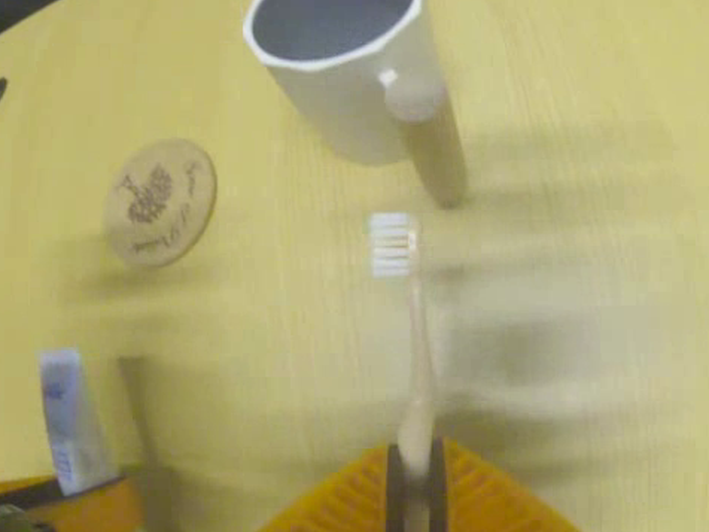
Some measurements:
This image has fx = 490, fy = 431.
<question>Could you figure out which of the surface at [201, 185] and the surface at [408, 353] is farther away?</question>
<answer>the surface at [201, 185]</answer>
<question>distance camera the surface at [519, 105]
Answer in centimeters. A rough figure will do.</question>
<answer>about 25 centimetres</answer>
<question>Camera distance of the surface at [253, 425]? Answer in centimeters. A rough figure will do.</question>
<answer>about 24 centimetres</answer>
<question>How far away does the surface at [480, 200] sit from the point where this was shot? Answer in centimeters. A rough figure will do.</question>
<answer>about 24 centimetres</answer>
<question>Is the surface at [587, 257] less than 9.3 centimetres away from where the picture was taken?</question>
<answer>no</answer>
